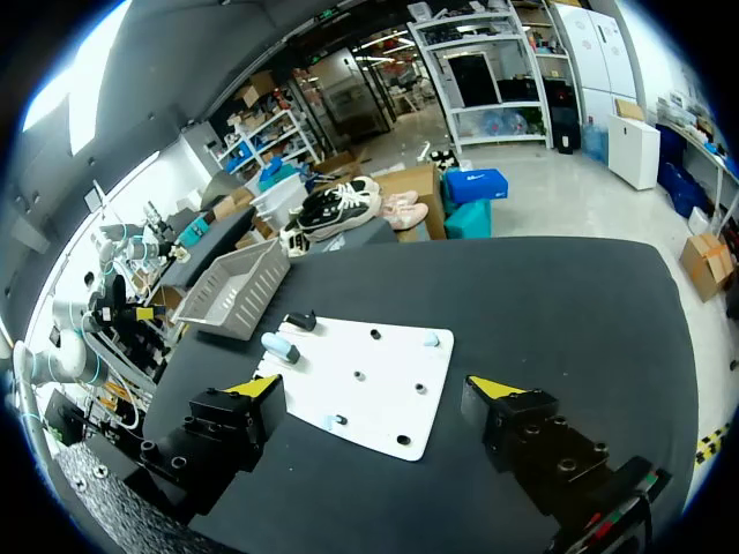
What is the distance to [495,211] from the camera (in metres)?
1.577

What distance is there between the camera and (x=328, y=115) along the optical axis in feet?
9.961

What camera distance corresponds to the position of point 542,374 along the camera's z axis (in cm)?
20.5

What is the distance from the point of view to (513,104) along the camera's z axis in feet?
5.670

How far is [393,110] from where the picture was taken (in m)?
4.383

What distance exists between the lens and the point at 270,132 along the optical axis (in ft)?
10.152

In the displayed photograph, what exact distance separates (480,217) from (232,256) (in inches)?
45.64

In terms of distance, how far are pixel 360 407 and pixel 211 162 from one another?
562.4 cm

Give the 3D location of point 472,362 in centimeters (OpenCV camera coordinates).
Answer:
(11.1, 8.3, 25.2)

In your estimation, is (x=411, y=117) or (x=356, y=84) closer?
(x=356, y=84)

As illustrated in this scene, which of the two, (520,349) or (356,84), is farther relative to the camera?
(356,84)

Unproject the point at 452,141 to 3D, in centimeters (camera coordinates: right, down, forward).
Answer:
(106.6, -205.1, 279.0)

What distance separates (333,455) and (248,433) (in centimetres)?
22.9

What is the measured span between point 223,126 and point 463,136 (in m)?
4.592

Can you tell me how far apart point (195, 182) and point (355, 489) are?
558.9 centimetres

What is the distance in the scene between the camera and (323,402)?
28.3cm

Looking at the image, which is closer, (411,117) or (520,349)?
(520,349)

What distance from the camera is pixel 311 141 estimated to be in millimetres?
3043

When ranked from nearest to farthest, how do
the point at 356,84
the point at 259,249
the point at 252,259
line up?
the point at 259,249, the point at 252,259, the point at 356,84

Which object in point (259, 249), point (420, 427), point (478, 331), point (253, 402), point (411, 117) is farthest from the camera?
point (411, 117)

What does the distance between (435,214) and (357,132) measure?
14.815 ft

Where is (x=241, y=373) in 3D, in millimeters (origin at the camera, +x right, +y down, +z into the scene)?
(-249, 157, 390)

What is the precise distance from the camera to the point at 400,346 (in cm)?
29.7
